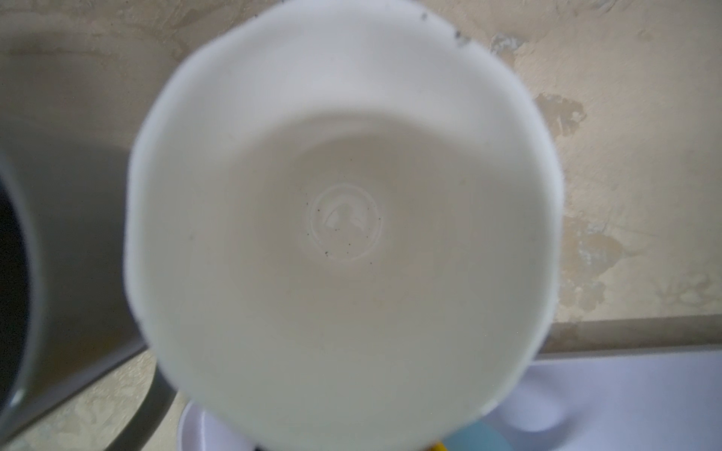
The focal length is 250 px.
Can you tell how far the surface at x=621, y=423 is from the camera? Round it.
16 cm
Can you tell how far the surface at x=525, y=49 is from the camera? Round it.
16 cm
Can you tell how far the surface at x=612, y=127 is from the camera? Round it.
16 cm
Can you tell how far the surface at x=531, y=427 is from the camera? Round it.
16 cm
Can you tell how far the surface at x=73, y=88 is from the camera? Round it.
16 cm
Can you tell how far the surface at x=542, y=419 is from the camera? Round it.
16 cm
